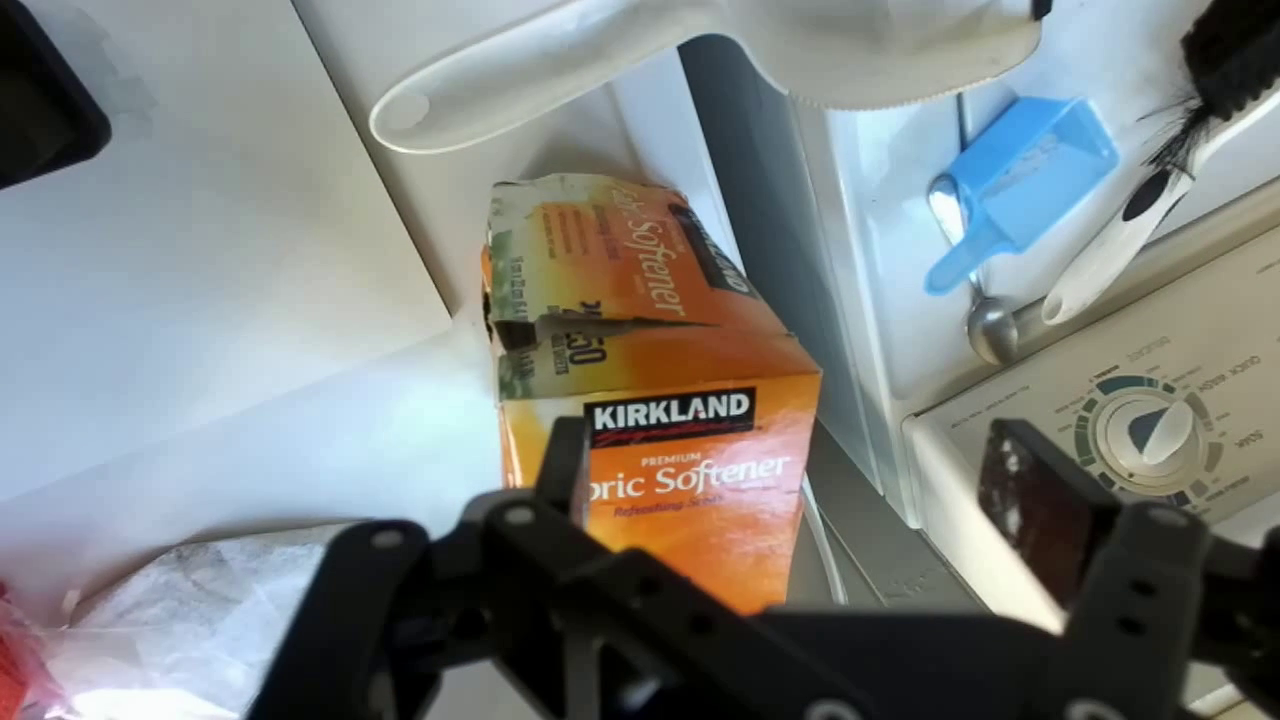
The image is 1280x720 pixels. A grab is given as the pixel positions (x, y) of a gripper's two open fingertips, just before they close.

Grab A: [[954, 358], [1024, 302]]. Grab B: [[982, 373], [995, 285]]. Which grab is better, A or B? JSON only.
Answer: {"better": "A", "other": "blocked"}

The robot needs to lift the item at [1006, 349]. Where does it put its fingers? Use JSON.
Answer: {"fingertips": [[957, 353], [1019, 309]]}

